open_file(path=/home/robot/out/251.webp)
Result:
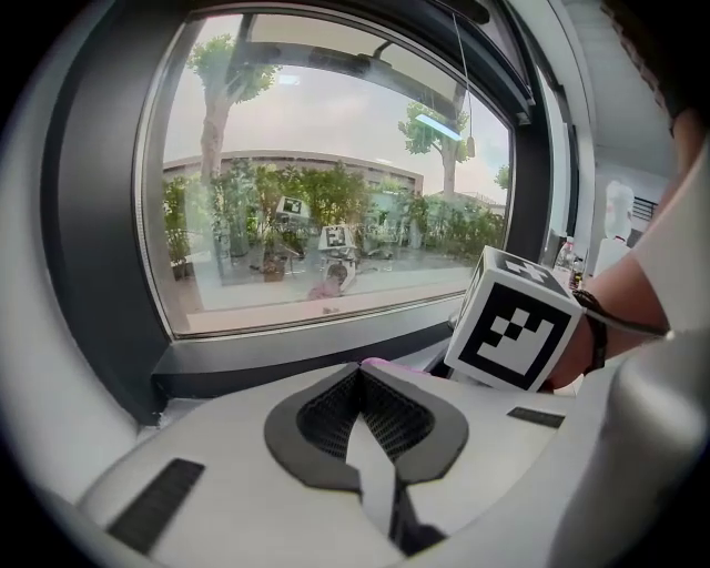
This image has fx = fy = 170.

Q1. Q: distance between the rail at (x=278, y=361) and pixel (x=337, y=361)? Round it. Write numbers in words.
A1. three inches

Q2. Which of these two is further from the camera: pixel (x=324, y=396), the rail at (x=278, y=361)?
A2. the rail at (x=278, y=361)

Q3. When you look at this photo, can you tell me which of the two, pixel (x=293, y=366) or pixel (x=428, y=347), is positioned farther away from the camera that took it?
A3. pixel (x=428, y=347)

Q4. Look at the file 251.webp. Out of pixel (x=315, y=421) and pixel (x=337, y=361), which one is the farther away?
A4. pixel (x=337, y=361)

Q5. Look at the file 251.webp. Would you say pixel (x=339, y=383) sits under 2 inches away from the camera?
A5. nope

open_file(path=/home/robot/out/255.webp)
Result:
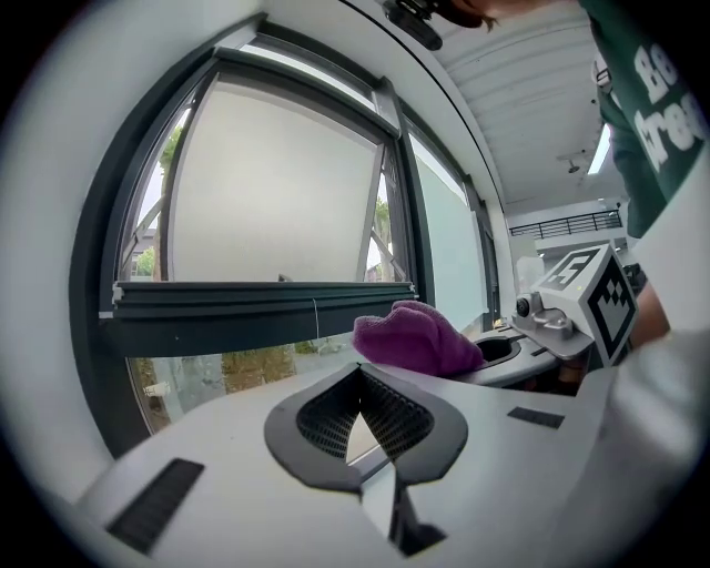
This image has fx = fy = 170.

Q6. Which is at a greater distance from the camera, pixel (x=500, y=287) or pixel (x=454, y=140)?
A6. pixel (x=500, y=287)

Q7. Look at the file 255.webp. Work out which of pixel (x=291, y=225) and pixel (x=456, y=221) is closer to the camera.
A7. pixel (x=291, y=225)

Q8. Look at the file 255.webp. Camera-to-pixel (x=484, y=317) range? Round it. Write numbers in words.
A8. sixty-eight inches

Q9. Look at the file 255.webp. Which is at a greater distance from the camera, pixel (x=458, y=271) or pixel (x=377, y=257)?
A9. pixel (x=458, y=271)

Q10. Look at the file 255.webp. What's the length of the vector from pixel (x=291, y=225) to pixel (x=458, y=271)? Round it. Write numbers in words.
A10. forty-eight inches

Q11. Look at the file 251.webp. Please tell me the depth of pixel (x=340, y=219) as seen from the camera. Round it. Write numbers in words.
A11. ten inches

